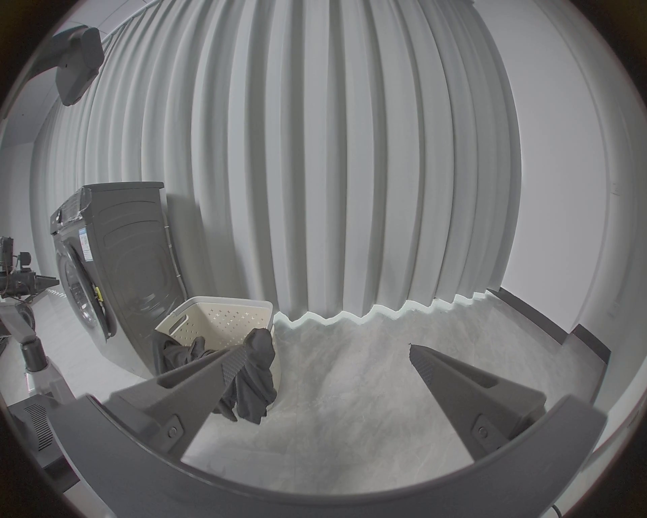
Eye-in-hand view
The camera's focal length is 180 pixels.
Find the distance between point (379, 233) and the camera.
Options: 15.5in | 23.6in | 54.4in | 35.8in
35.8in
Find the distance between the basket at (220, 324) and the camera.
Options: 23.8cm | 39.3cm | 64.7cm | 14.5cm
64.7cm
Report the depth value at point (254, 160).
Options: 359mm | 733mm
733mm
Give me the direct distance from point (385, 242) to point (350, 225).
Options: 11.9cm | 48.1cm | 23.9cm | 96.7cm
23.9cm
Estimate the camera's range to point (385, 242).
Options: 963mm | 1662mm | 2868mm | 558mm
963mm
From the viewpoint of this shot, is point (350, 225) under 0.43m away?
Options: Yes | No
No
